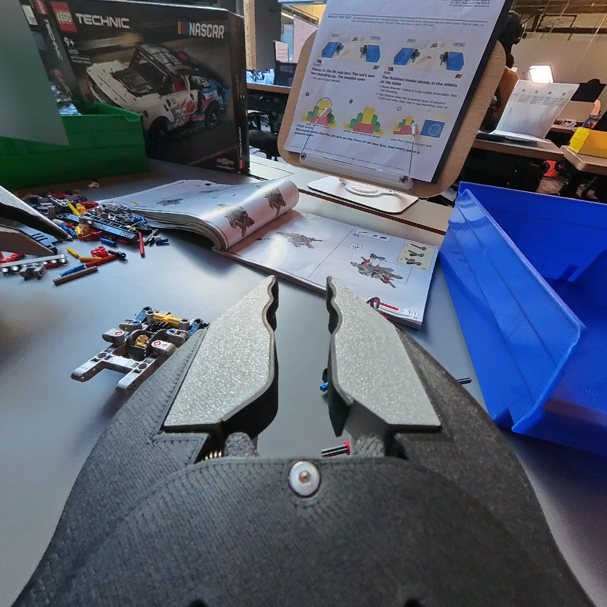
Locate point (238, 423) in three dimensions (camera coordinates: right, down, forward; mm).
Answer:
(-17, 31, 65)

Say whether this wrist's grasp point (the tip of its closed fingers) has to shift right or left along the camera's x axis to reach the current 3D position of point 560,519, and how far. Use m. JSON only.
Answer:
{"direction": "right", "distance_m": 0.150}

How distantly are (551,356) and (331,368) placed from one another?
14.4 cm

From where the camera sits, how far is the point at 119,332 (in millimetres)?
191

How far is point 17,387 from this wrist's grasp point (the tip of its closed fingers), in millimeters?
215

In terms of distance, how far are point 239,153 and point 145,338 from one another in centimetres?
53.3

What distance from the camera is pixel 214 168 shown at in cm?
61.5

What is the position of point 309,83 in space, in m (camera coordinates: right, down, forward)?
(0.010, -0.409, 0.473)

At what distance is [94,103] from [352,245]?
70.4 centimetres

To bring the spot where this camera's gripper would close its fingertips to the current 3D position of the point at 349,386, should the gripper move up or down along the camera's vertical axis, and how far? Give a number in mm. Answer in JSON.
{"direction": "down", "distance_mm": 38}

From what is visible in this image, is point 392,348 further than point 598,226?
No

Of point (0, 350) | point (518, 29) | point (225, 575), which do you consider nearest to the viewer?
point (225, 575)

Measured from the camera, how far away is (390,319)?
0.27 m

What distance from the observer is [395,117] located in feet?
1.42

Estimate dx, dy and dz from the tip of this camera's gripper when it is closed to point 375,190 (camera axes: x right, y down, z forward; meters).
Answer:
(0.164, -0.242, 0.425)

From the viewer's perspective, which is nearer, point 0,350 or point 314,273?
point 0,350

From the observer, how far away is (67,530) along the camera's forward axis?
4.6 cm

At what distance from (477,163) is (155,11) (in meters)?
1.50

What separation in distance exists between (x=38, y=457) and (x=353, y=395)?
198 mm

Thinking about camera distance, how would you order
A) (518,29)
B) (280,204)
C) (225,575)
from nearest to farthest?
1. (225,575)
2. (280,204)
3. (518,29)

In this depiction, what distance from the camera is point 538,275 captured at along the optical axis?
6.25 inches

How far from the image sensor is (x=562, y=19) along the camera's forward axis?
4432mm

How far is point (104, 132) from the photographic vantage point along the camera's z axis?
1.548 ft

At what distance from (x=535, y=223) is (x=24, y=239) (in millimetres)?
556

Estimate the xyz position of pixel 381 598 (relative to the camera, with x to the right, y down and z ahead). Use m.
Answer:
(0.011, 0.043, 0.037)

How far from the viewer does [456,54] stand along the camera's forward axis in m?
0.39

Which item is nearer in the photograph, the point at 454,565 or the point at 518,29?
the point at 454,565
